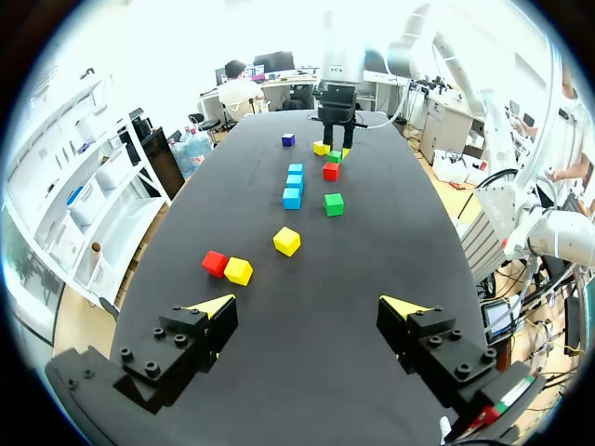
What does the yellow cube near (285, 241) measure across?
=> Approximately 4.0 centimetres
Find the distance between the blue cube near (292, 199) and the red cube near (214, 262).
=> Approximately 18.3 centimetres
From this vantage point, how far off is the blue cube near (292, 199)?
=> Approximately 37.0 centimetres
